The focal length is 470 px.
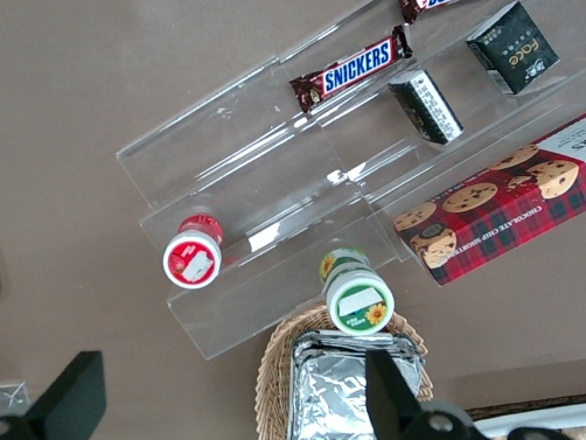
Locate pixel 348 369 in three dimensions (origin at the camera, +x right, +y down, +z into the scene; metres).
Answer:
(0.066, 0.179, 0.572)

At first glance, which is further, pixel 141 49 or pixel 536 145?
pixel 141 49

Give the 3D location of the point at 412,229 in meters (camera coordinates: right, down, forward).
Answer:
(0.117, 0.009, 0.461)

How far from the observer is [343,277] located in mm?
365

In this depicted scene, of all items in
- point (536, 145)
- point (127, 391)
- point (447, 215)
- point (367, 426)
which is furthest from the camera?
point (127, 391)

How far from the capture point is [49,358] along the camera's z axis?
2.095 ft

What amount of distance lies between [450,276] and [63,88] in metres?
0.470

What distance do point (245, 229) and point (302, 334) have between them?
0.150 meters

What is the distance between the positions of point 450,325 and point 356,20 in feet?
1.367

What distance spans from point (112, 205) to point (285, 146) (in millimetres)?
231

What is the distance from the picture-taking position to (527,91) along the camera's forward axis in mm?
493

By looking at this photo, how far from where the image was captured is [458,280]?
0.628 m

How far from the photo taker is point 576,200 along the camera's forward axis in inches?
15.84

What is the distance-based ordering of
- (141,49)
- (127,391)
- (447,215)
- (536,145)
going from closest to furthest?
(447,215)
(536,145)
(141,49)
(127,391)

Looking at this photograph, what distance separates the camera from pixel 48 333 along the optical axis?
24.62 inches

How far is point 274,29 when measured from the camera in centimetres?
53.1

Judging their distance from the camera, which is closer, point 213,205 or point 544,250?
point 213,205

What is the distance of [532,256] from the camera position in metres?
0.628

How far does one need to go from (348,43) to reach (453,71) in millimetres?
133

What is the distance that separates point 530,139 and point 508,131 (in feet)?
0.094

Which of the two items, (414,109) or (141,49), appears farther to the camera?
(141,49)

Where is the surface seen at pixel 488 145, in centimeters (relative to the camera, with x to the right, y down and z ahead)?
(23.9, -9.2, 58.0)

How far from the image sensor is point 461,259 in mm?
403
